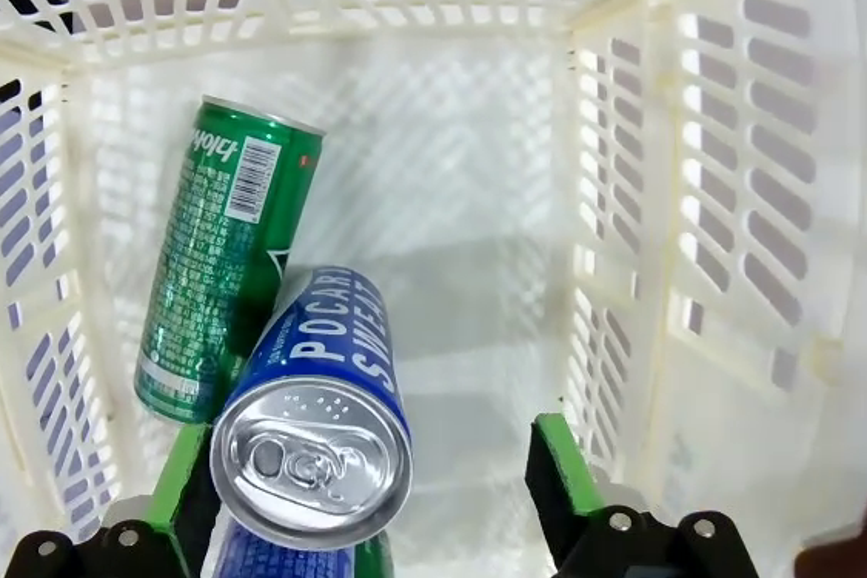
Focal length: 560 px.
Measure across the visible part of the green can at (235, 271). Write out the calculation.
Physical size ≈ 5.0 cm
Edges: (162, 249), (279, 285)
Apparent size = √((279 − 162)² + (285 − 249)²) = 122 px
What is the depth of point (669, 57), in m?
0.151
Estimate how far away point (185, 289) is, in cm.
20.9
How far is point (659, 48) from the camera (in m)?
0.154
